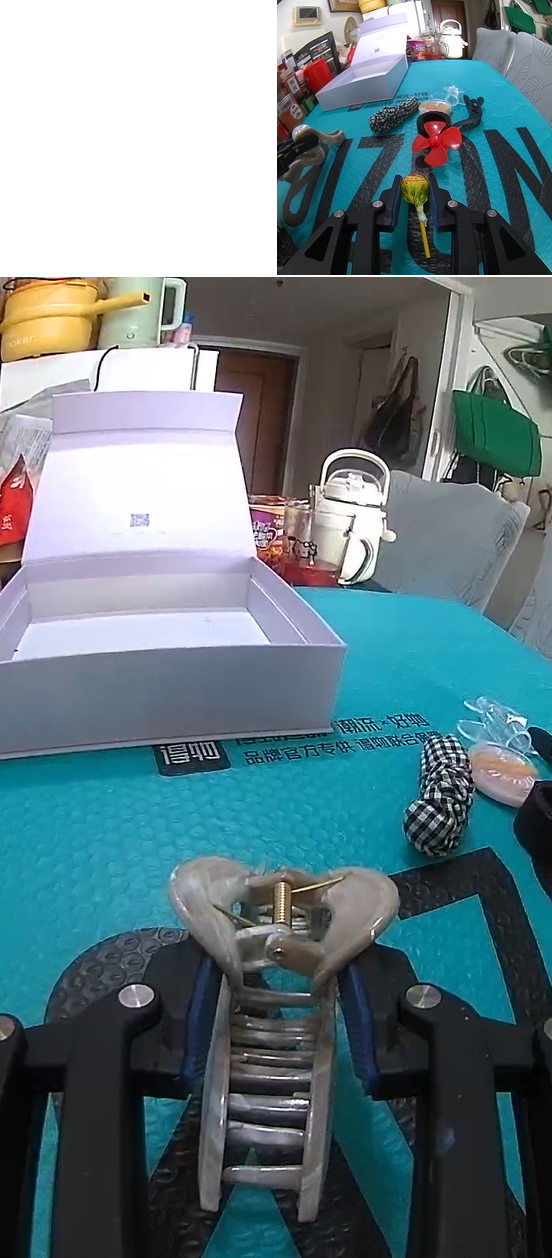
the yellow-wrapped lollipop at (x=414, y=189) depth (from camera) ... 10 cm
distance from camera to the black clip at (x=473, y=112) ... 18 cm
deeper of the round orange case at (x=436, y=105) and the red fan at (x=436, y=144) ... the round orange case
